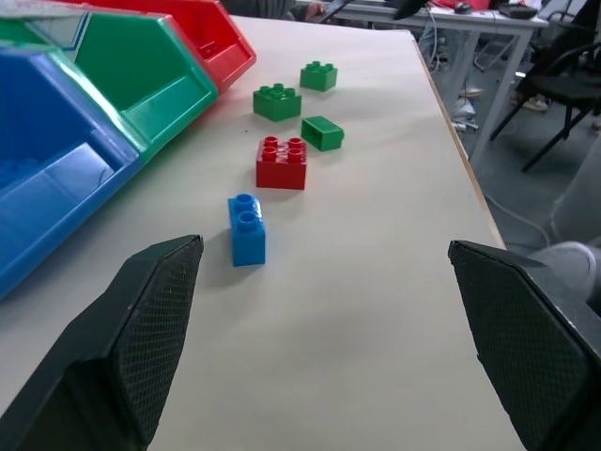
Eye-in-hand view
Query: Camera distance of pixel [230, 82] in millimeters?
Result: I'd estimate 323 mm.
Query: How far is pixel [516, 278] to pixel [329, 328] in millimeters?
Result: My estimate is 96 mm.
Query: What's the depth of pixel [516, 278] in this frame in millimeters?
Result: 73 mm or so.
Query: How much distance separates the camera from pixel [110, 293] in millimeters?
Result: Approximately 67 mm.
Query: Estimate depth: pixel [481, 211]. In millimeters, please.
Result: About 238 mm from the camera.
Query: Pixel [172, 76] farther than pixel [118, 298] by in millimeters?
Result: About 211 mm further away.
